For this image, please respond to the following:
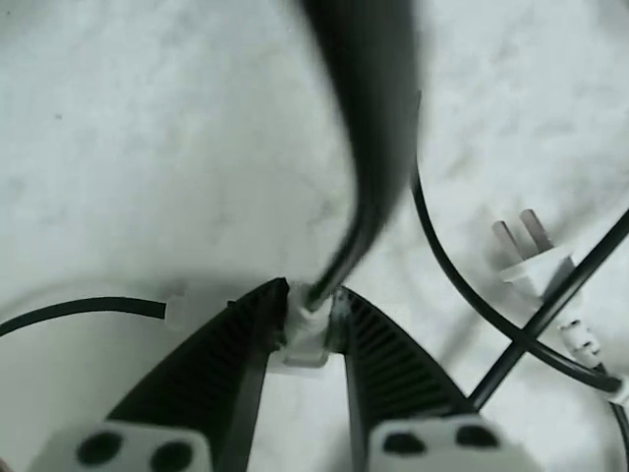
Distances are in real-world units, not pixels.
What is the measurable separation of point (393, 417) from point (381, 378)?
12 millimetres

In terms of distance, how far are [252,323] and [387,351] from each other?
0.116 ft

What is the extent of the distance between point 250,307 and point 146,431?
4.8cm

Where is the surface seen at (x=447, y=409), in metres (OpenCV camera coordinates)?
(0.024, 0.034, 0.086)

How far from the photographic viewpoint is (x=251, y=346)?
105 millimetres

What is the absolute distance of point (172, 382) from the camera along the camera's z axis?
9.1 cm

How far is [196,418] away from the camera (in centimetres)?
8.2

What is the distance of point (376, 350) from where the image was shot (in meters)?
0.103

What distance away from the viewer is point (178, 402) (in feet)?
0.282

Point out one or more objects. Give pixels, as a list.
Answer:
- black cord (364,147)
- white plug (303,339)

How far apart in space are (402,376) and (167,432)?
47 mm

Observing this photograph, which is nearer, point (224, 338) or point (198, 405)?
point (198, 405)

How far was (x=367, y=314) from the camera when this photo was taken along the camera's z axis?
118 millimetres

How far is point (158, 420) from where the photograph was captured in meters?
0.081

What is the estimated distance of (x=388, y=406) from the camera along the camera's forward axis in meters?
0.086

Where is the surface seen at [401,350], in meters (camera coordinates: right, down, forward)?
(0.018, 0.027, 0.103)
